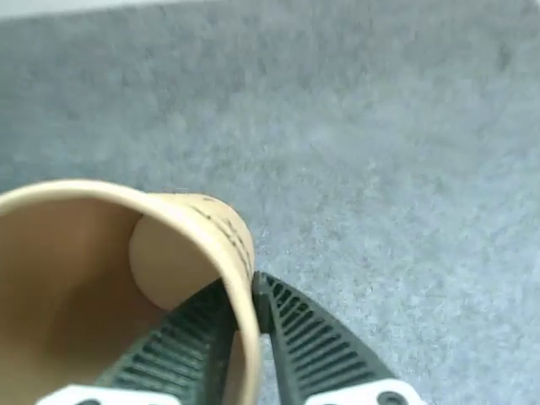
<question>what depth is the spot at pixel column 251, row 180 at
Report lengths in millimetres.</question>
<answer>310 mm.</answer>
<question>what depth is the spot at pixel column 404, row 163 at
Report lengths in millimetres.</question>
<answer>332 mm.</answer>
<question>what depth is the spot at pixel column 357, row 208 at
Report lengths in millimetres.</question>
<answer>316 mm.</answer>
<question>what depth is the spot at pixel column 213, row 332 at
Report lengths in millimetres.</question>
<answer>97 mm.</answer>
<question>what depth is the spot at pixel column 12, row 47 at
Report lengths in millimetres.</question>
<answer>314 mm.</answer>
